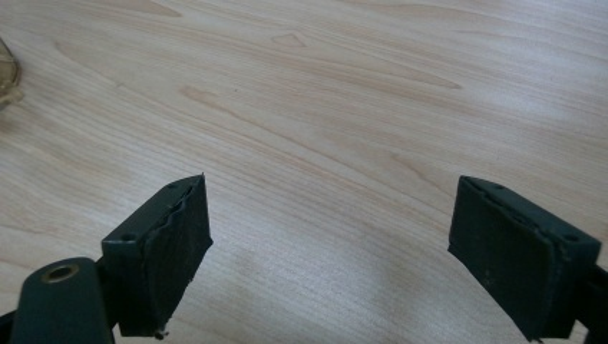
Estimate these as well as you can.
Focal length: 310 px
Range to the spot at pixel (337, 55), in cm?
18
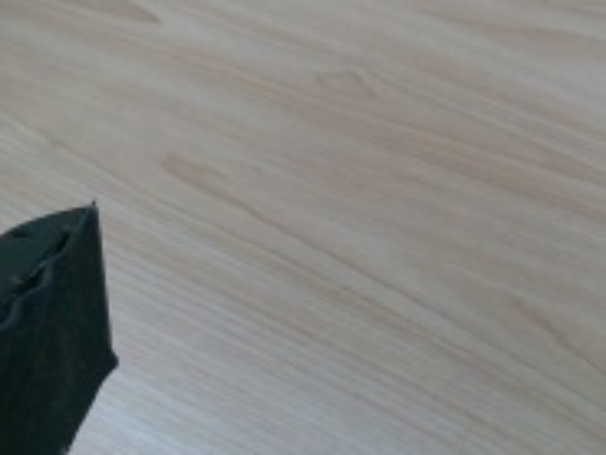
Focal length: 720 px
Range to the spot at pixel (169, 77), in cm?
25
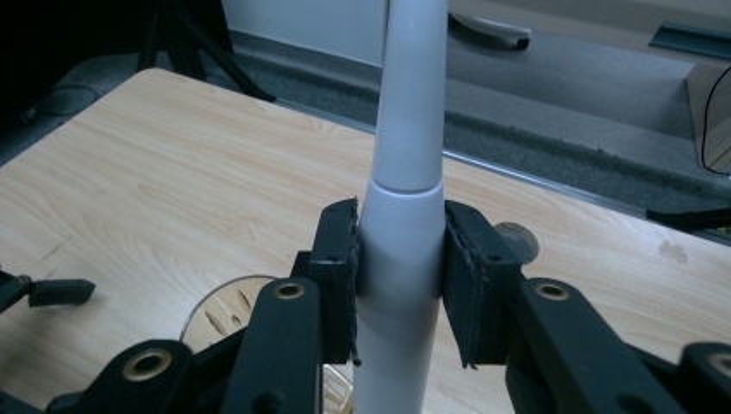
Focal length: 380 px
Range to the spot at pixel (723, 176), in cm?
124
